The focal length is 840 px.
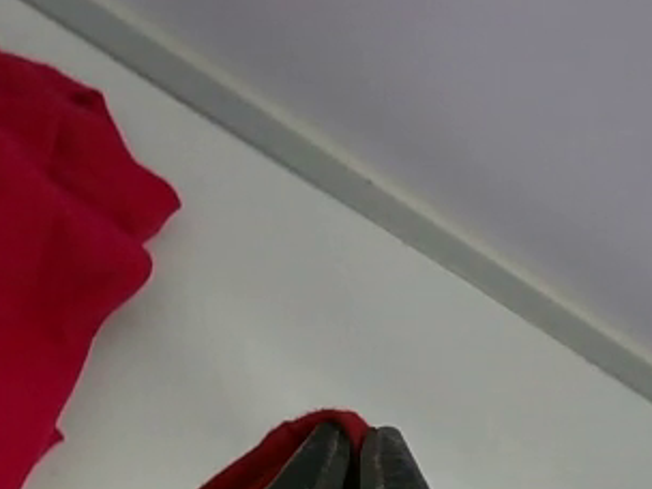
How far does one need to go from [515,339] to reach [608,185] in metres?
0.097

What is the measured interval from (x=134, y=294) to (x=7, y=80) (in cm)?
10.3

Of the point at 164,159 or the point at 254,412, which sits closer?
the point at 254,412

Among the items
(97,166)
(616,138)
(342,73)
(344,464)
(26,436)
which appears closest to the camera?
(344,464)

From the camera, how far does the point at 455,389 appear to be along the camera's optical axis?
1.405 feet

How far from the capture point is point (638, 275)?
0.471 meters

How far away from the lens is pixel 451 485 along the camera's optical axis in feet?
1.309

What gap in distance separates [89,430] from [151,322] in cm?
5.7

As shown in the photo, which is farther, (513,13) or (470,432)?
(470,432)

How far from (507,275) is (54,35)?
27.3 centimetres

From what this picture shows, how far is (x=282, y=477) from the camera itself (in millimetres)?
111

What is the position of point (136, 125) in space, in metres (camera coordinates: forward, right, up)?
(0.428, -0.092, 0.057)

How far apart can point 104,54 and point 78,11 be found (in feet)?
0.107

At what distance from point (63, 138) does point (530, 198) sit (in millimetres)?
241

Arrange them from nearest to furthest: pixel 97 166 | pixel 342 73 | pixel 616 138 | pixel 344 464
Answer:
1. pixel 344 464
2. pixel 97 166
3. pixel 616 138
4. pixel 342 73

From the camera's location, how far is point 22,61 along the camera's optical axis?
397 mm

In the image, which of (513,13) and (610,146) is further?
(610,146)

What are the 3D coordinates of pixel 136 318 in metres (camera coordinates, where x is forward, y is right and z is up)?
(0.378, -0.084, -0.033)

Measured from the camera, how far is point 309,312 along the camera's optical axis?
0.416m

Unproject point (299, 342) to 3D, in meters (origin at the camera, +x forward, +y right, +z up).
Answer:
(0.405, -0.013, -0.047)

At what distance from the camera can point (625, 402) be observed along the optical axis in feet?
1.548

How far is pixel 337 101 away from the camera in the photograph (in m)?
0.465

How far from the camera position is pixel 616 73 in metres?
0.385
